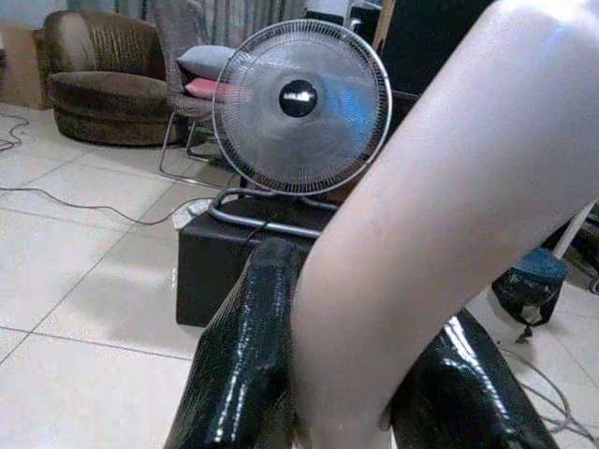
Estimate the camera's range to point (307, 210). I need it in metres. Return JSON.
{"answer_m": 1.030}
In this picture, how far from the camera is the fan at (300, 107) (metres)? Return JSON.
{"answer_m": 0.867}
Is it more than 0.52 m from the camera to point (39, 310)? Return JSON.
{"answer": true}
